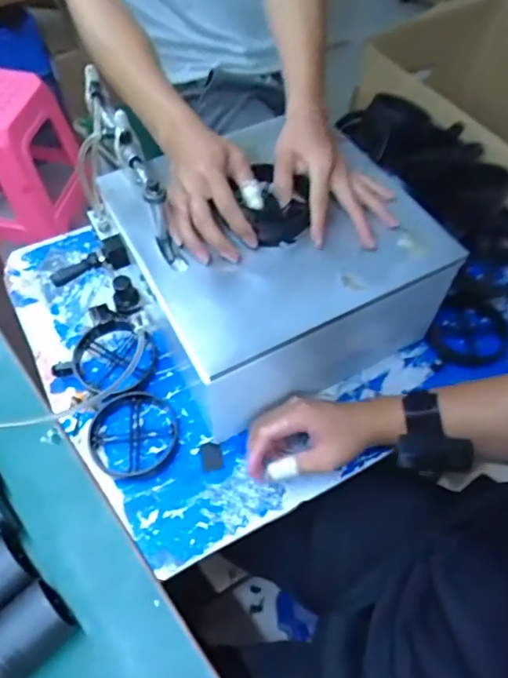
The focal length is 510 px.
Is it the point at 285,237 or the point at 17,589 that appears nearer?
the point at 17,589

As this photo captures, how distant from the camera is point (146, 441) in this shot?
0.58 m

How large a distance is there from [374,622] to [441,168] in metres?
0.60

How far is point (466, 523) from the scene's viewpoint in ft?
1.62

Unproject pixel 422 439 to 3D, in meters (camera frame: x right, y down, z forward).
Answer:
(0.166, 0.098, 0.500)

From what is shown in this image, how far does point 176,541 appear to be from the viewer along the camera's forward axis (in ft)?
1.71

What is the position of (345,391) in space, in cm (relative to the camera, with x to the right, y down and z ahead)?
(11.1, 6.3, 61.8)

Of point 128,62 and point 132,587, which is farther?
point 128,62

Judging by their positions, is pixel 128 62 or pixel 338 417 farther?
pixel 128 62

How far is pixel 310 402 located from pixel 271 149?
13.98 inches

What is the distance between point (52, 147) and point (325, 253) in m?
1.53

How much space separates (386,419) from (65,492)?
34.6 centimetres

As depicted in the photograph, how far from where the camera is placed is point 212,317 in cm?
48.2

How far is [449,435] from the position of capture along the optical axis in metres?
0.51

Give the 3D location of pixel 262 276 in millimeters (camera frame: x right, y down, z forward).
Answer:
(8, -63, 515)

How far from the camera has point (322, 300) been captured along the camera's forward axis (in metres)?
0.49

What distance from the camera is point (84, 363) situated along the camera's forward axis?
64.0 centimetres

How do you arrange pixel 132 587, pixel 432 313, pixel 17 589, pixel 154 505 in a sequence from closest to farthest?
pixel 17 589 → pixel 132 587 → pixel 154 505 → pixel 432 313

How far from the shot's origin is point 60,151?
5.721 ft

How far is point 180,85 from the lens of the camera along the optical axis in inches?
36.01

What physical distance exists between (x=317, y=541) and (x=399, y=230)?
337 mm

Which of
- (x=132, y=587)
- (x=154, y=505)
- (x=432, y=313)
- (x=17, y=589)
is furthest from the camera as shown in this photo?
(x=432, y=313)

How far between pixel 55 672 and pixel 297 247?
0.46 meters
